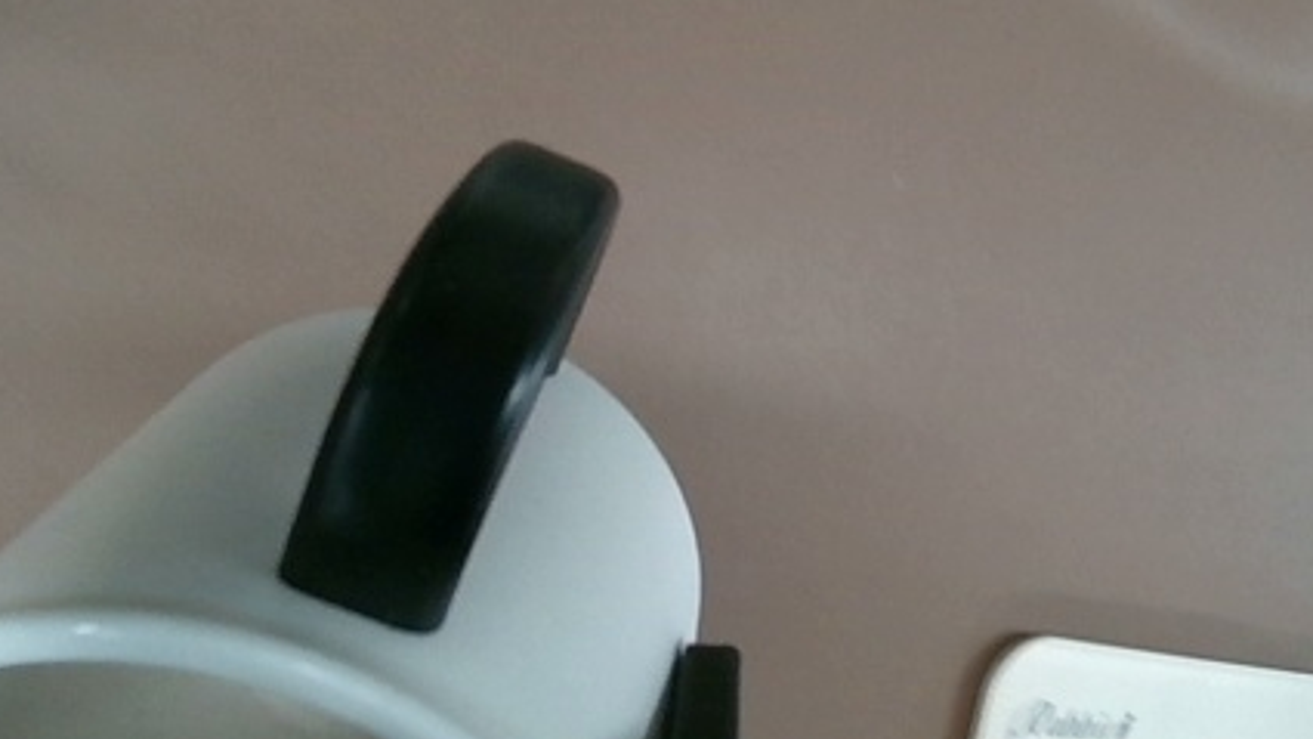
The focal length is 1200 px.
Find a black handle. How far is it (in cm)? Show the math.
Position in the image: (468, 335)
Endpoints: (347, 607), (549, 153)
Apparent span = sqrt((549 - 347)^2 + (607 - 153)^2) = 497 px
True span: about 4.9 cm
Depth = focal length * true span / apparent span = 1200 * 4.9 / 497 = 11.8 cm
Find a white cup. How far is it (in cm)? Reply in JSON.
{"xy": [134, 632], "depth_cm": 10.0}
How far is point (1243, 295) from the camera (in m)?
0.670
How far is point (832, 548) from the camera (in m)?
0.549
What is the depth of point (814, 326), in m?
0.537
